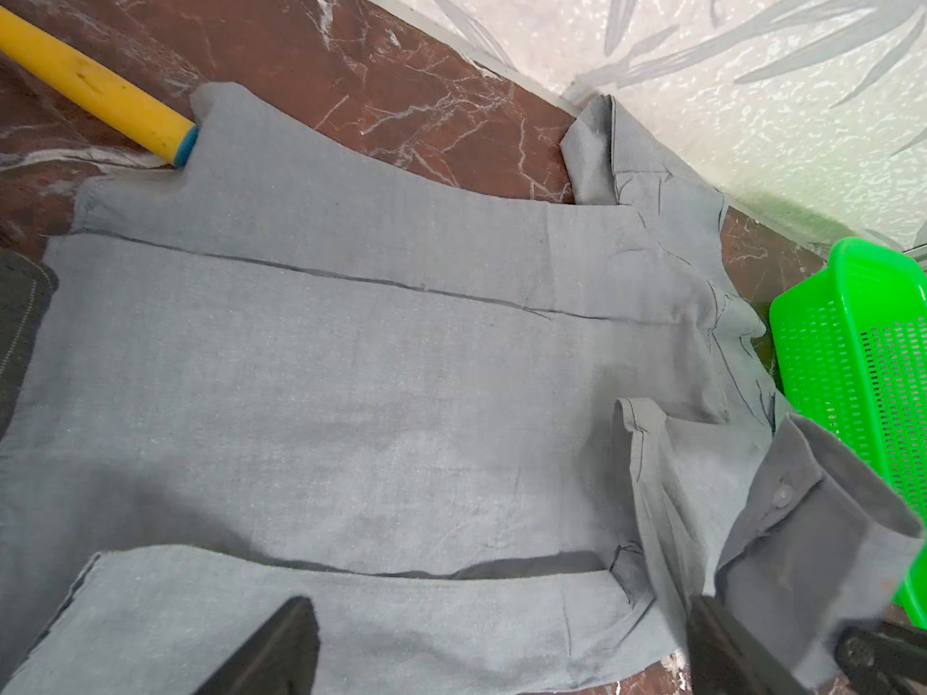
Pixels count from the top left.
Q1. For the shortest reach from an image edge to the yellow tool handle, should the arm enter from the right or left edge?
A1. left

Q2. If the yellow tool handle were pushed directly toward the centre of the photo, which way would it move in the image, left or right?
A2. right

